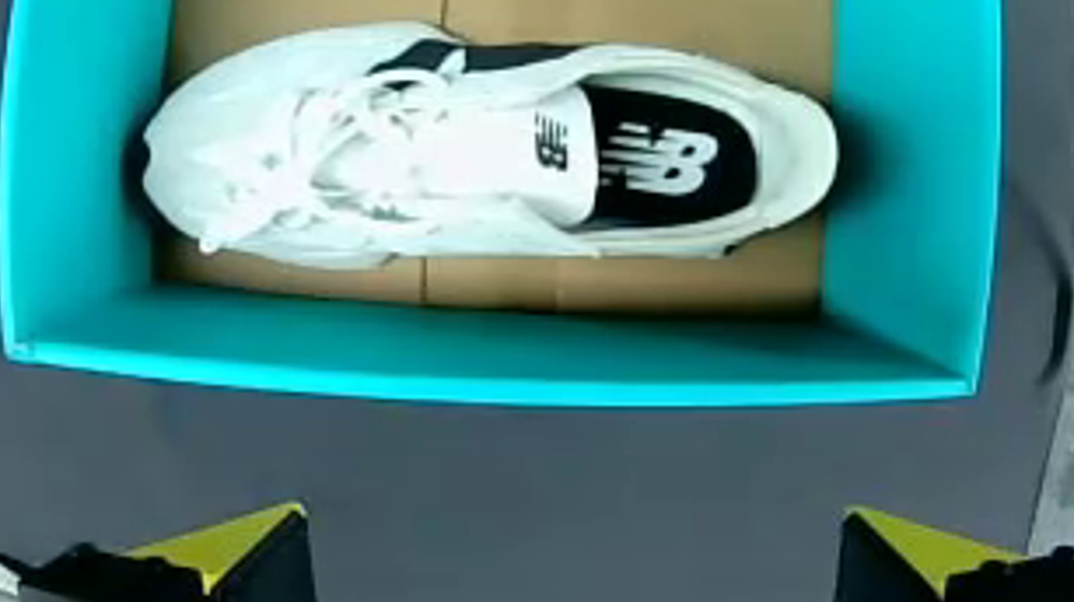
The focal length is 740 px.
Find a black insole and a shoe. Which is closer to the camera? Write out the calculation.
Black insole: at (676, 162), depth ~ 31.9 cm
Shoe: at (351, 145), depth ~ 26.6 cm
Comparison: 26.6 < 31.9
Closer to the camera: shoe
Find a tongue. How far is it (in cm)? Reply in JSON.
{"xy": [481, 152], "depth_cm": 26.5}
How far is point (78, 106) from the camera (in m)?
0.241
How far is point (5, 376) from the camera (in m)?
0.325
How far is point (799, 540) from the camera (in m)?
0.409
